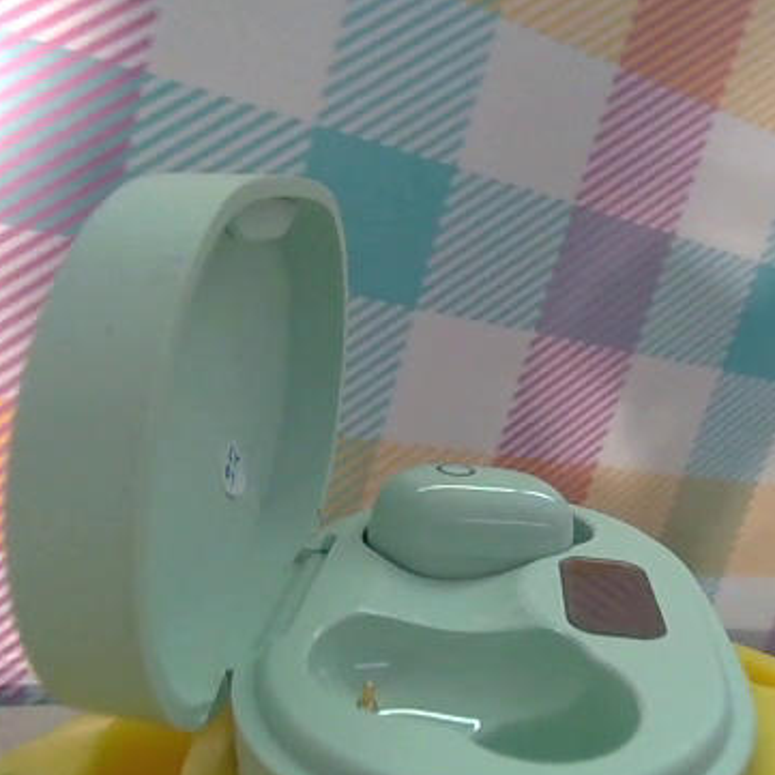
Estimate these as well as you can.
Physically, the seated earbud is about 0.8 inches in length.
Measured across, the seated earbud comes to 0.5 inches.
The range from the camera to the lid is 3.3 inches.
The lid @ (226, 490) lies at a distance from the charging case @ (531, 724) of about 1.5 inches.
